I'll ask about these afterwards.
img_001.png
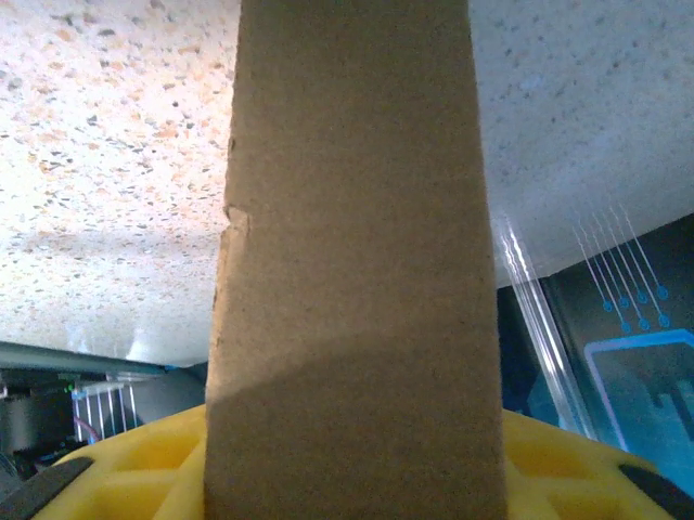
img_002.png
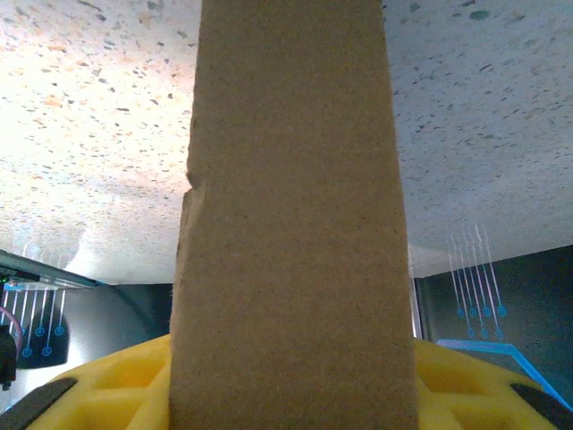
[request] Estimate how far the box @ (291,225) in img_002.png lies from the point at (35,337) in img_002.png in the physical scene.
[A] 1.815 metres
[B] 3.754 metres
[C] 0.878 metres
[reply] C
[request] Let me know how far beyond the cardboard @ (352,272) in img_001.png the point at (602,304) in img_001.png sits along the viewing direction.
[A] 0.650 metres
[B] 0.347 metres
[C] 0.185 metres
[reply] A
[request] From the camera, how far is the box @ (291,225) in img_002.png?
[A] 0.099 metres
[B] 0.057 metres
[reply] B
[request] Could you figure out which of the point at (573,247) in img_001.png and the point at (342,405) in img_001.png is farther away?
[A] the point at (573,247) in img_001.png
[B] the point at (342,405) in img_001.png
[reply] A
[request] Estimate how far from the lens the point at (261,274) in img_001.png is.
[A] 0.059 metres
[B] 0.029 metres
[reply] A
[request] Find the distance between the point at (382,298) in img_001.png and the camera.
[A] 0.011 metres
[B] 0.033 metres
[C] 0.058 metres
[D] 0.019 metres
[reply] C
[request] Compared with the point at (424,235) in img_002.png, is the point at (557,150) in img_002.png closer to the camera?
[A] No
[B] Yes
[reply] B
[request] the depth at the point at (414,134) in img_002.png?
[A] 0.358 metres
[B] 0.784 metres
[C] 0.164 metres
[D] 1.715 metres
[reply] C
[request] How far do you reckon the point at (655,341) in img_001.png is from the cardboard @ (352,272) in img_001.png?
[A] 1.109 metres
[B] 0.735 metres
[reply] B
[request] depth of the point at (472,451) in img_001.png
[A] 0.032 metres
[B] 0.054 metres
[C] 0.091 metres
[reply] B
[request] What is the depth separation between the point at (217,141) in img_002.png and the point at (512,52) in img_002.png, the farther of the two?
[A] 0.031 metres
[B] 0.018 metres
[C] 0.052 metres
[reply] C
